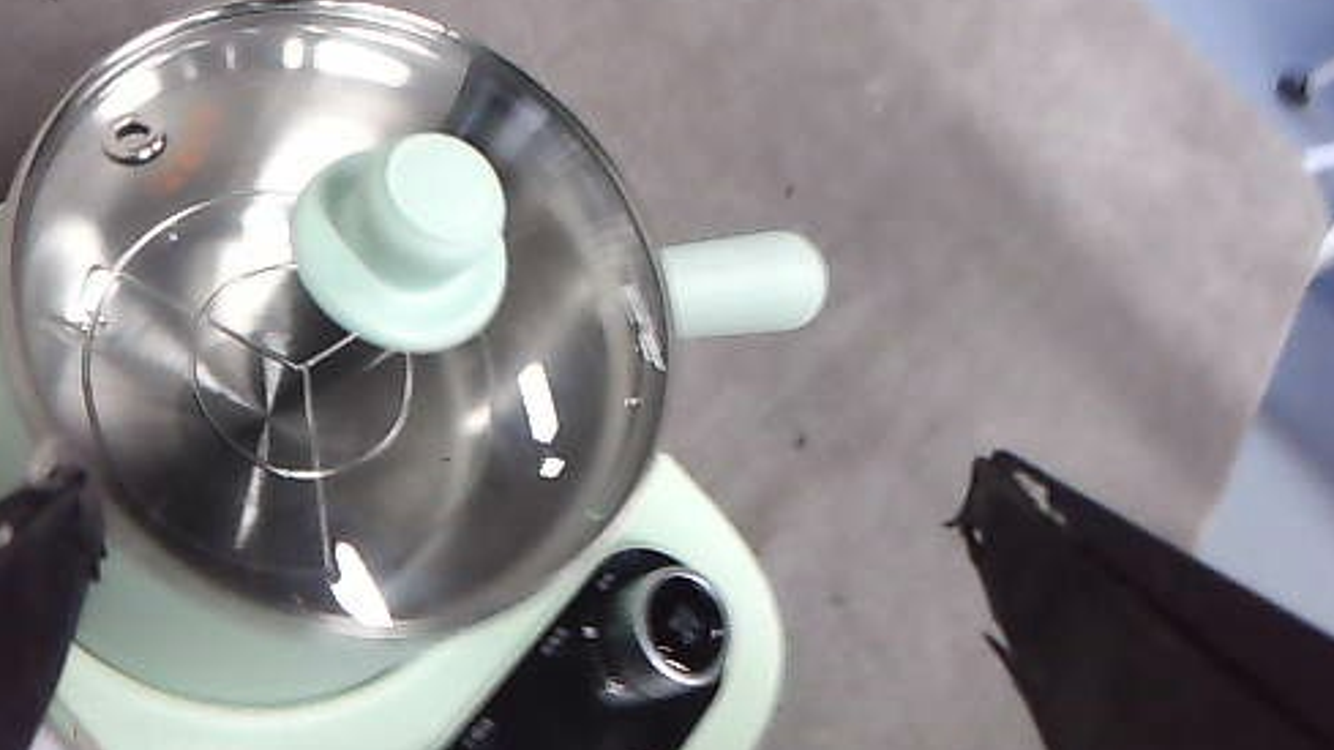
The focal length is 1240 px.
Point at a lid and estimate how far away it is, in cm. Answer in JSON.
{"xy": [331, 287], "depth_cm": 25.7}
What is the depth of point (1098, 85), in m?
0.74
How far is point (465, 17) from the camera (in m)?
0.54
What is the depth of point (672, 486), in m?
0.40
